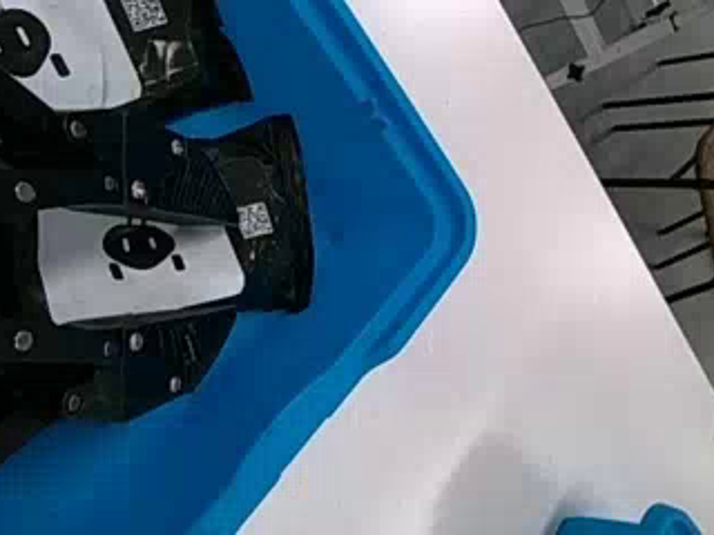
<question>What's the depth to the white label at <139, 261>?</question>
<answer>166 mm</answer>
<question>Give me the direct distance from pixel <579, 493> to pixel <331, 105>.</question>
<answer>325 mm</answer>
<question>What's the depth to pixel <621, 132>?</question>
<answer>1693 mm</answer>
<question>What's the range from the camera to pixel <529, 446>?</question>
<answer>322 mm</answer>
